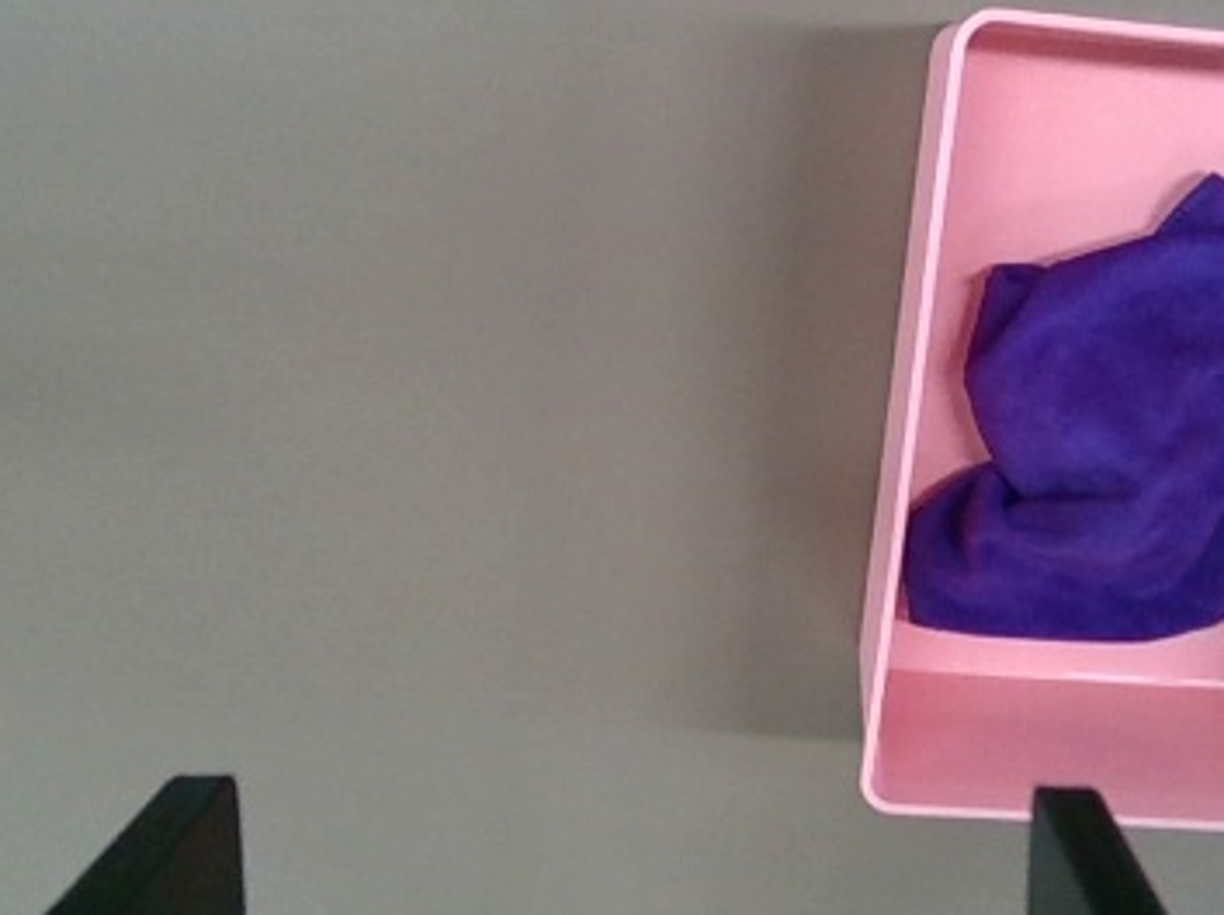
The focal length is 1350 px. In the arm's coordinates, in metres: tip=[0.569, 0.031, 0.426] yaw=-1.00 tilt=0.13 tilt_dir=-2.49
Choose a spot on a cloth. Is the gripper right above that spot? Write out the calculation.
Cloth: at (1125, 362)
Where the gripper would land: (691, 225)
Error right in the image ≈ 0.183 m
Error up in the image ≈ -0.057 m
Image right, in the arm's axes = (cos(yaw), sin(yaw)) = (cos(-1.00), sin(-1.00)) = (0.540, -0.841)
Image up, in the arm's axes = (-sin(yaw), cos(yaw)) = (0.841, 0.540)
Move = error right × image right + error up × image up = 0.183 × (0.540, -0.841) + (-0.057) × (0.841, 0.540) = (0.051, -0.185) m
New position = tip + move = (0.569, 0.031) + (0.051, -0.185) = (0.620, -0.154) m
Distance to move = √(0.051² + (-0.185)²) = 0.192 m
Lined up (within 0.02 m)? 0.192 ≥ 0.02, so no
